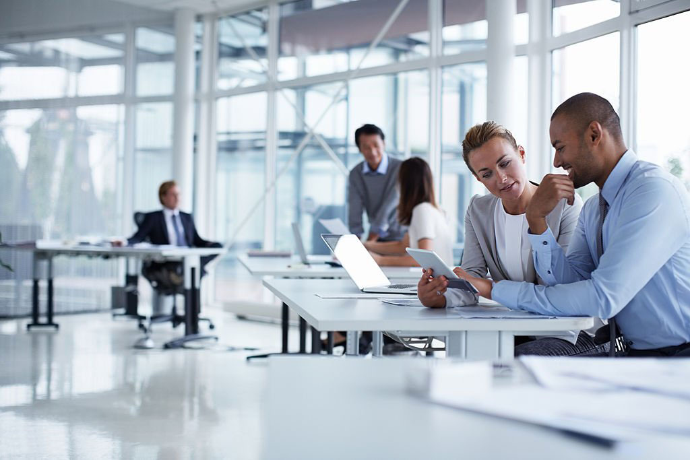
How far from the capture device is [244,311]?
760cm

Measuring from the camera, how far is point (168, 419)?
140 inches

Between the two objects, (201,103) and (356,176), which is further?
(201,103)

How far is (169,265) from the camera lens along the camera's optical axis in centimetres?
623

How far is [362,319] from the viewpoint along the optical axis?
1636 mm

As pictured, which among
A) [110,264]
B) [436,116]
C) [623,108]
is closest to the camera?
[623,108]

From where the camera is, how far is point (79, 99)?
26.2 ft

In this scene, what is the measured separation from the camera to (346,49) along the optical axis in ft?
23.2

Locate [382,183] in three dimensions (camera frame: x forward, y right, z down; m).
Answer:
(4.84, 0.26, -0.32)

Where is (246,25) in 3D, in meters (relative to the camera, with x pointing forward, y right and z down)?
(8.02, -1.12, -2.35)

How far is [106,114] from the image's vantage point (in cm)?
822

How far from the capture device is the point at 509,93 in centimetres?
542

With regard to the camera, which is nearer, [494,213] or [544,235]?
[544,235]

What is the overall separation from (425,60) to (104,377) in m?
3.81

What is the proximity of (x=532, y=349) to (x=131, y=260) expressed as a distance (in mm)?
6394

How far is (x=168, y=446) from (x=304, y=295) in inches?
52.1

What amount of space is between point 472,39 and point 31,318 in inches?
210

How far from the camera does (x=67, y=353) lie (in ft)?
17.8

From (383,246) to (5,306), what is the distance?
5.08 m

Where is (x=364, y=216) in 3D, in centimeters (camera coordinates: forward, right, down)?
(689, 20, -13)

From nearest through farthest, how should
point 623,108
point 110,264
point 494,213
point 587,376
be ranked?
point 587,376 < point 494,213 < point 623,108 < point 110,264

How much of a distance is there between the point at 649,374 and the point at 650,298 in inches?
43.4
